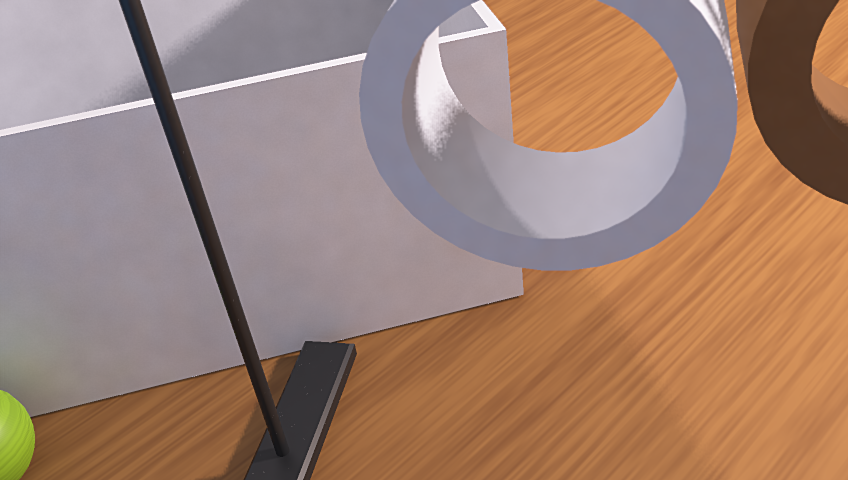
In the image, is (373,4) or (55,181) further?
(373,4)

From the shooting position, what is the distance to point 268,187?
0.43 metres

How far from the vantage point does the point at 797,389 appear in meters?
0.43

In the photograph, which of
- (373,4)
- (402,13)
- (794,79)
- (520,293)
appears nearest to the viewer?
(402,13)

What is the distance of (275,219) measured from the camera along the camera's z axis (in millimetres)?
443

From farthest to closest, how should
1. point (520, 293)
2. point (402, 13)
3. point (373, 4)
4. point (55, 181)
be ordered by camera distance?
point (373, 4) > point (520, 293) > point (55, 181) > point (402, 13)

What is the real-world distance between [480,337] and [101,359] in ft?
0.69

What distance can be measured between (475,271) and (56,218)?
0.23 m

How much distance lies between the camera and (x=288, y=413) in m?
0.45

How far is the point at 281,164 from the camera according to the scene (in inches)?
16.76

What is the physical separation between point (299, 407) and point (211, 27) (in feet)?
1.17

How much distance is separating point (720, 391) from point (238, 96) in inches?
11.15

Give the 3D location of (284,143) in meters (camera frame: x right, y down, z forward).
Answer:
(-0.069, -0.048, 0.419)

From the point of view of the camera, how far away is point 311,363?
1.553 feet

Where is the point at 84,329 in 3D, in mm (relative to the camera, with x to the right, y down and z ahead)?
(-182, 48, 455)

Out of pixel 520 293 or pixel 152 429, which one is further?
pixel 520 293

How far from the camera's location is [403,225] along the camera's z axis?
0.46m

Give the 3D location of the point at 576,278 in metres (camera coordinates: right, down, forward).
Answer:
(0.094, 0.024, 0.522)

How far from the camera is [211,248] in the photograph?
1.130 feet

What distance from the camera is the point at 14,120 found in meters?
0.68

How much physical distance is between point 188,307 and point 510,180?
25.2cm

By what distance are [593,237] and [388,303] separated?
259 millimetres

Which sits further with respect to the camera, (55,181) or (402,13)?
(55,181)
